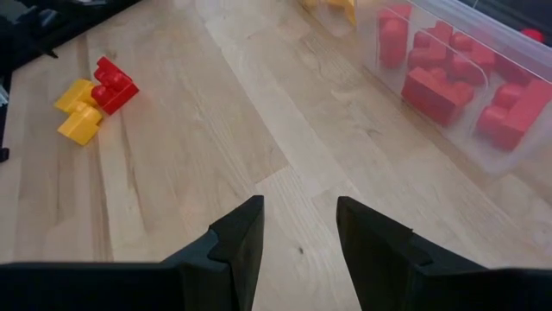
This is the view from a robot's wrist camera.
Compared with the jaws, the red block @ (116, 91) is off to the left.
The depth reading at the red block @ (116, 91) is forty-four centimetres.
